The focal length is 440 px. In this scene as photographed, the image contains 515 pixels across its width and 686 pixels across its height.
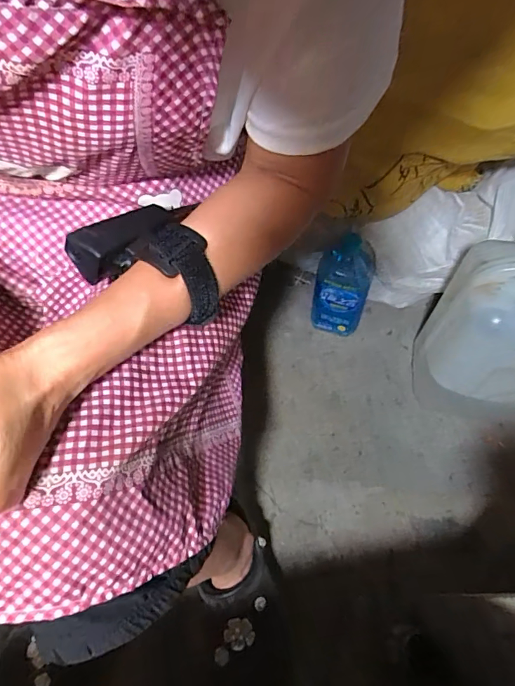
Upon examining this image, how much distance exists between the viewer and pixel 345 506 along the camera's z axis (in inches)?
26.64

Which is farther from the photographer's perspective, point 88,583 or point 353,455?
point 353,455

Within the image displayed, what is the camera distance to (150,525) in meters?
0.275

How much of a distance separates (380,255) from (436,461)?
1.119ft

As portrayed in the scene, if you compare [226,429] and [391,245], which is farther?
[391,245]

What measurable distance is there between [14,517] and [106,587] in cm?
6.8

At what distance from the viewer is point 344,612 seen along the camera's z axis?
1.947ft

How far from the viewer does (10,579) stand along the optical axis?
230mm

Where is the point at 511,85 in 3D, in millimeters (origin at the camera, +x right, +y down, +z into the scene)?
(266, -270, 466)

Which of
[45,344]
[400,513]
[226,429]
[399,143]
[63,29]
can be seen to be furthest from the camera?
[400,513]

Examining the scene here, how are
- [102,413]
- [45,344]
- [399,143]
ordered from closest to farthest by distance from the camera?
[45,344] < [102,413] < [399,143]

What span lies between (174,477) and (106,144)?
0.221 meters

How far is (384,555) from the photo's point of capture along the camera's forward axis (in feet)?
2.086

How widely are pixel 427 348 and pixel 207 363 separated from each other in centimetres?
46.5

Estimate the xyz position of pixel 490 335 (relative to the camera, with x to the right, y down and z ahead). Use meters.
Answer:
(0.281, -0.009, 0.536)

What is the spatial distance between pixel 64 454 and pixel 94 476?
0.067 feet

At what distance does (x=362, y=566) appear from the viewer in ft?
2.077

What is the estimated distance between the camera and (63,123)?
0.764 feet

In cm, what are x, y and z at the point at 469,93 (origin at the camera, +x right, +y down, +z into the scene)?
(23.1, -27.1, 48.2)

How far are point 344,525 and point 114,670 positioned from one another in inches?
14.13

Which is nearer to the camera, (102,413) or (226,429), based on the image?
(102,413)

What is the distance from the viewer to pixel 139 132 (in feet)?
0.805

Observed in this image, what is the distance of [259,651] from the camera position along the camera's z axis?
57.4cm
